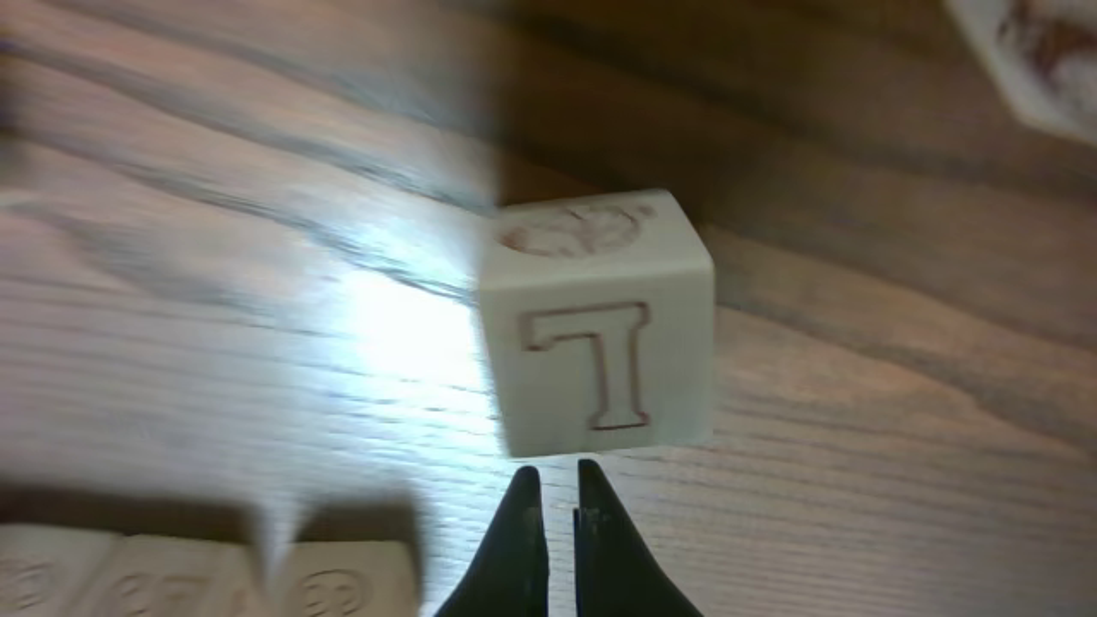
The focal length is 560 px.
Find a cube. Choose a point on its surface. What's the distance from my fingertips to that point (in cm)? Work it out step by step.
Where the fingertips would meet: pixel (542, 510), depth ≈ 9.5 cm
Cube: pixel (595, 299), depth ≈ 7.2 cm
Ahead = object depth - fingertip depth = 7.2 - 9.5 = -2.3 cm
Right of the fingertips ≈ 0.7 cm
Down from the fingertips ≈ -3.6 cm
Straight-line distance = √(ahead² + right² + down²) = √((-2.3)² + 0.7² + (-3.6)²) = 4.3 cm
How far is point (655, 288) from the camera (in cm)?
7.1
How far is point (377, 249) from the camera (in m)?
0.10
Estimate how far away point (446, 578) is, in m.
0.14
